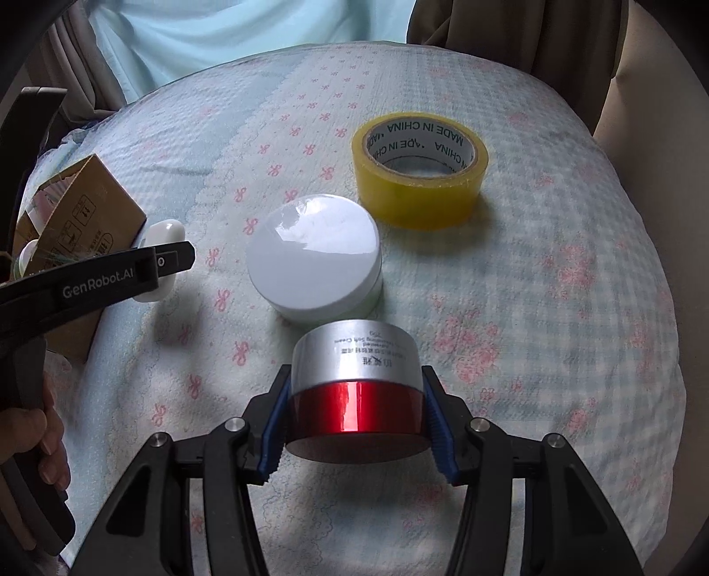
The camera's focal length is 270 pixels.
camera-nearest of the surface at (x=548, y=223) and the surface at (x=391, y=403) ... The surface at (x=391, y=403).
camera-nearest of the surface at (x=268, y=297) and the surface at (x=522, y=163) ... The surface at (x=268, y=297).
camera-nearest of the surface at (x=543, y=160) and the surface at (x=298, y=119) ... The surface at (x=543, y=160).
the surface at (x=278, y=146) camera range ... 8.7 inches.
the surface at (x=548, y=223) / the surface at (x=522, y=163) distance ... 2.9 inches.
